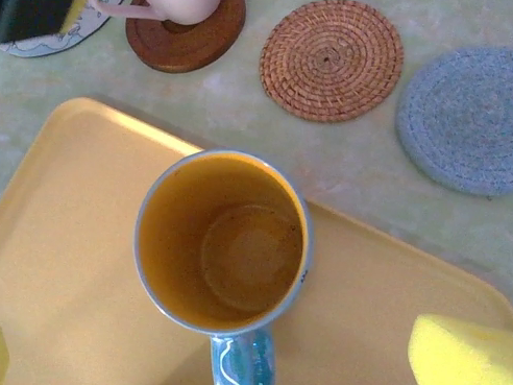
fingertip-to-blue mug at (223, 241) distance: 20.2 centimetres
